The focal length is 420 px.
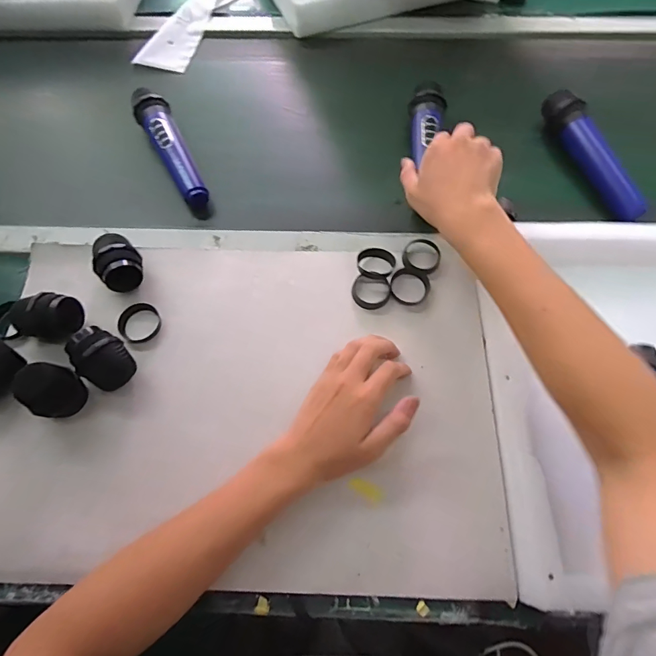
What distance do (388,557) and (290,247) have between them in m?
0.339

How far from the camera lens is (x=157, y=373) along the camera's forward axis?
1.455 ft

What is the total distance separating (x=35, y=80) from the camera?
35.01 inches

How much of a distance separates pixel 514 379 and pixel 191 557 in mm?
311

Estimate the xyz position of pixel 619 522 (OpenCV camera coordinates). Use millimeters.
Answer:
(179, 120, 256)

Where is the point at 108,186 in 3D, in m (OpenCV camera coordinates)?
(-0.618, -0.399, 1.172)

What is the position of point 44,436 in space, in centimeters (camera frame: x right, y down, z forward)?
(-28.4, 10.9, 41.6)

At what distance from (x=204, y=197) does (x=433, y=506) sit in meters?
0.438

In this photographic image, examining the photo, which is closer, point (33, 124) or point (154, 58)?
point (154, 58)

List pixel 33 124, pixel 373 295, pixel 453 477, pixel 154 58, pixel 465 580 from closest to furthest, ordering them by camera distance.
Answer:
pixel 465 580 < pixel 453 477 < pixel 373 295 < pixel 154 58 < pixel 33 124

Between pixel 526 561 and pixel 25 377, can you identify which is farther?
pixel 25 377

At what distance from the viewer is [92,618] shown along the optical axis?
297mm

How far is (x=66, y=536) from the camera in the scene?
0.377 m

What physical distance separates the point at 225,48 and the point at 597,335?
681 millimetres

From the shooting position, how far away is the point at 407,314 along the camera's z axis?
0.458m

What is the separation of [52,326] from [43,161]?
78.2 cm

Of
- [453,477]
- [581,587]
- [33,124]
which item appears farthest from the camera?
[33,124]

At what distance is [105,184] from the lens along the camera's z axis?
116.5 centimetres

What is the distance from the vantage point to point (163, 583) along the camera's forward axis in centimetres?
31.5

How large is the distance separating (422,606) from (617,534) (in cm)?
17.1

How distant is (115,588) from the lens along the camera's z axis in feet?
1.011

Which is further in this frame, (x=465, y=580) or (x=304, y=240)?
(x=304, y=240)

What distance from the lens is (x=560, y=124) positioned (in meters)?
0.543
